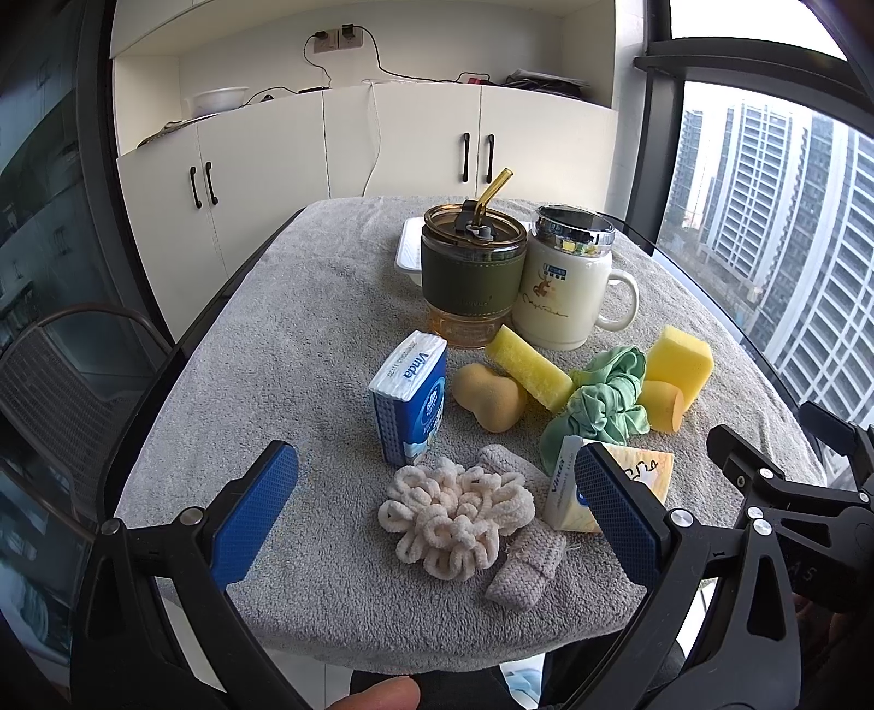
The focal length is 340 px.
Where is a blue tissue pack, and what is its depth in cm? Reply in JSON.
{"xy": [410, 404], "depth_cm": 16.8}
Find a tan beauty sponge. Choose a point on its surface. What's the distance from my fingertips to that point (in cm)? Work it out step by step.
Where the fingertips would meet: pixel (433, 437), depth ≈ 13.1 cm
Tan beauty sponge: pixel (489, 401), depth ≈ 21.9 cm
Forward = object depth - fingertip depth = 21.9 - 13.1 = 8.8 cm
Right of the fingertips ≈ 3.7 cm
Down from the fingertips ≈ 0.0 cm
Total distance = √(forward² + right² + down²) = √(8.8² + 3.7² + 0.0²) = 9.5 cm
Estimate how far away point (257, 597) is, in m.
0.135
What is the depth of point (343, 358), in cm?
29.4
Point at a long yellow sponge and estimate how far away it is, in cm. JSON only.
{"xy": [527, 368], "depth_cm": 21.9}
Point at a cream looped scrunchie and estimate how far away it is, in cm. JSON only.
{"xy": [456, 516], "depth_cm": 16.0}
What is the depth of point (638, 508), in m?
0.068
